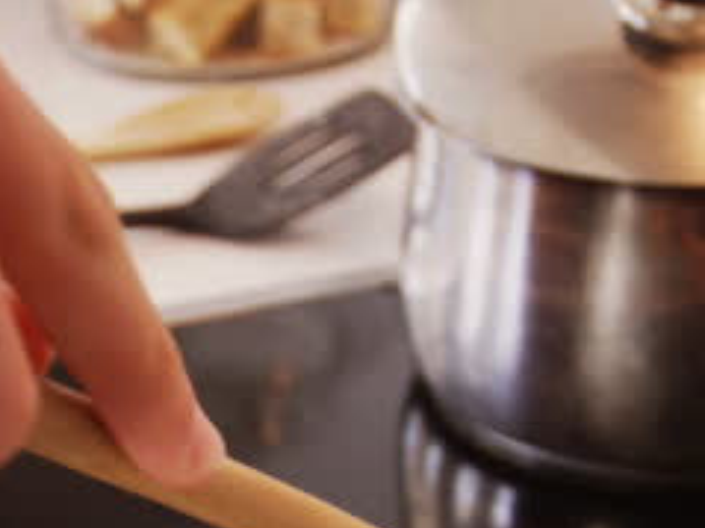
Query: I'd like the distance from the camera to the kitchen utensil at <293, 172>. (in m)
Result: about 1.28 m
